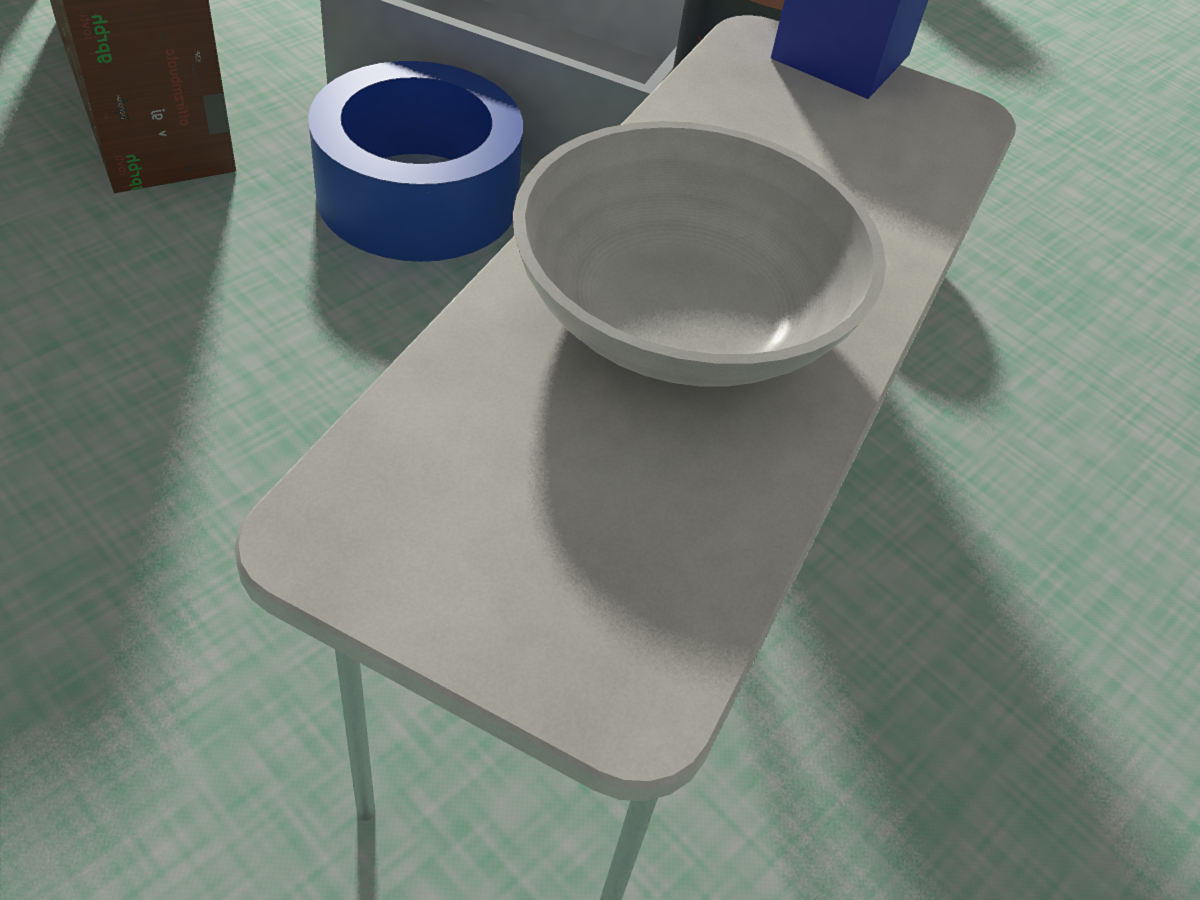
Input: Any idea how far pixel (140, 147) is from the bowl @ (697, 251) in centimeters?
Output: 38 cm
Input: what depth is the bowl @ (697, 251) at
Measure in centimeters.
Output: 32 cm
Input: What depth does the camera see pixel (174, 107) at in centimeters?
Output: 56 cm
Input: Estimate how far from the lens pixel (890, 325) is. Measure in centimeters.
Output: 31 cm
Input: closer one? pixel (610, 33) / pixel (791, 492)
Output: pixel (791, 492)
